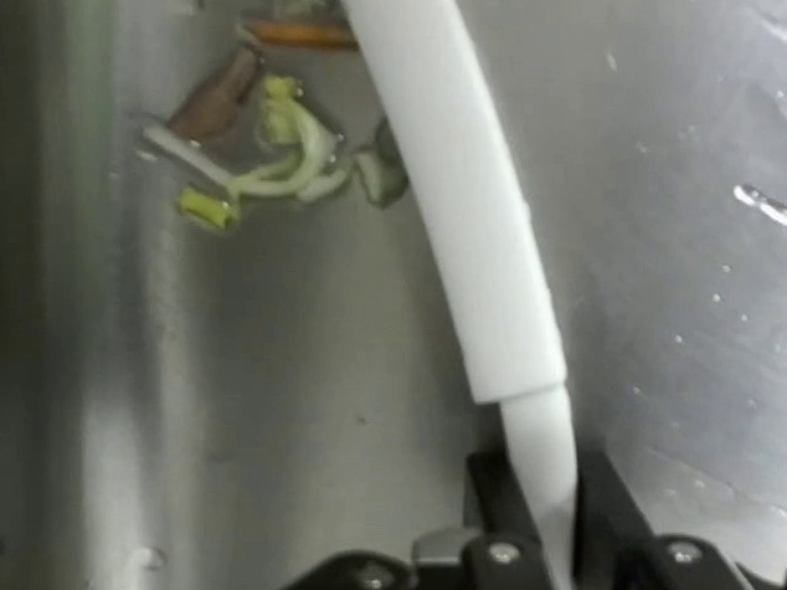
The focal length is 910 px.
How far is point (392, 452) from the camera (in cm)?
18.0
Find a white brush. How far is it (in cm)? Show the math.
Location: (463, 189)
Edge pixels: (445, 290), (539, 258)
Size in the image = √((539 - 445)² + (290 - 258)²) = 99 px
Actual size ≈ 1.7 cm
Distance = focal length × actual size / size in the image = 910 × 1.7 / 99 = 15.6 cm
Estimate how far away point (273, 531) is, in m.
0.189
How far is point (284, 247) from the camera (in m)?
0.173
